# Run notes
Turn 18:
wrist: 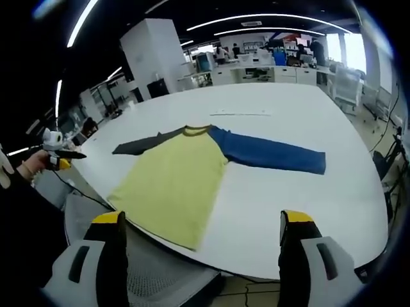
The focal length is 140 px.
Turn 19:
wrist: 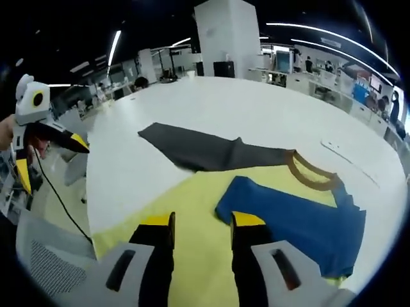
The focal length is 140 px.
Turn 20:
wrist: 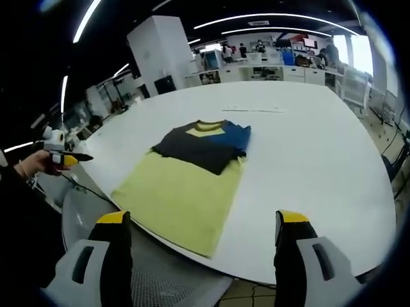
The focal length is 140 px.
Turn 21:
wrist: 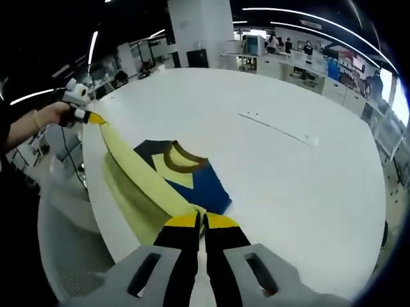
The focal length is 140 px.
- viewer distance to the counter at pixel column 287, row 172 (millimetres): 276
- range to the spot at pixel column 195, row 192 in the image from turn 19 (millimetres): 227
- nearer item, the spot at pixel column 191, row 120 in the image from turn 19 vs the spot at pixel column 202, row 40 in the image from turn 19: spot at pixel column 191, row 120 in the image from turn 19
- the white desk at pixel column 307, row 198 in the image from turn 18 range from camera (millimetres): 219
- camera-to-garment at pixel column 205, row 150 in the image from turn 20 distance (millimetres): 408
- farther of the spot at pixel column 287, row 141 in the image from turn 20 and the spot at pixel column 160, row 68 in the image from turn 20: spot at pixel column 160, row 68 in the image from turn 20
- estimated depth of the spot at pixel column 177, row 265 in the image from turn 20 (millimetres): 193
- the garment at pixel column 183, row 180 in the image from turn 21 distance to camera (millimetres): 302
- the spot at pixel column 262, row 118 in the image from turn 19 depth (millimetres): 411
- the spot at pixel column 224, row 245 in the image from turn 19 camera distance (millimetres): 152
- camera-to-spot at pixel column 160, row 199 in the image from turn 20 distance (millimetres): 317
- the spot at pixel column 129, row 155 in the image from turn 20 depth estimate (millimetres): 541
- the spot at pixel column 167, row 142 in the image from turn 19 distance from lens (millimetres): 359
